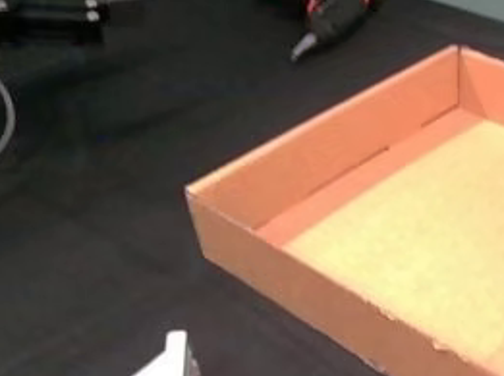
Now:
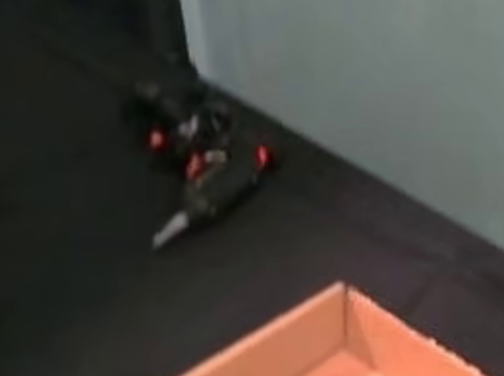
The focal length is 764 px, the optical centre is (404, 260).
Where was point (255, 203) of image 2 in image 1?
[365, 31]
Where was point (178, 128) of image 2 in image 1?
out of view
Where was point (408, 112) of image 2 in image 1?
[470, 0]
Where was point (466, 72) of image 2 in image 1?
out of view
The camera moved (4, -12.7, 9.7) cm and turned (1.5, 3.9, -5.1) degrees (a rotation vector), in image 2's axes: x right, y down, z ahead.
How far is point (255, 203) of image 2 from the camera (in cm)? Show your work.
Same point in image 1: (365, 31)
Lens distortion: small
With the camera's turn undone = (365, 31) rotated by (-1.5, -3.9, 5.1) degrees = (333, 47)
Shift in y = 47 − 203 = -156 px
Pixels from centre = 47 − 260 = -213 px
Depth = (focal length × move down − pixels from centre × move ahead) ÷ shift = (764 × (-12.7) − (-213) × 9.7) ÷ (-156) = (-9702.8 − (-2066.1)) ÷ (-156) = -7636.7 ÷ (-156) = 49.0 cm
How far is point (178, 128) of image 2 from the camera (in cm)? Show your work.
Same point in image 1: out of view, so can't triangulate
Estimated depth ≈ 48.0 cm
